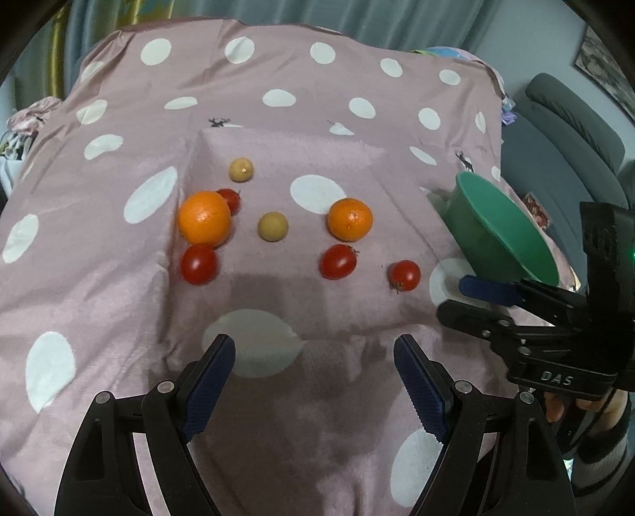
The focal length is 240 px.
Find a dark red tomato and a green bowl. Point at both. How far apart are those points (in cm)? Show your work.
Dark red tomato: at (338, 262), depth ~ 19.5 cm
Green bowl: at (501, 244), depth ~ 18.6 cm
Difference in the image plane ~ 16.4 cm
Depth difference = 19.5 - 18.6 = 0.9 cm
Distance = sqrt(difference in the image plane**2 + depth difference**2) = sqrt(16.4**2 + 0.9**2) = 16.4 cm
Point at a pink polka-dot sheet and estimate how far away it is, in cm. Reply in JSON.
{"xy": [314, 429], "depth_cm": 11.6}
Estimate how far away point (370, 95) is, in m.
0.49
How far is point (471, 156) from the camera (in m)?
0.54
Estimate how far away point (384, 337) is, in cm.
15.0
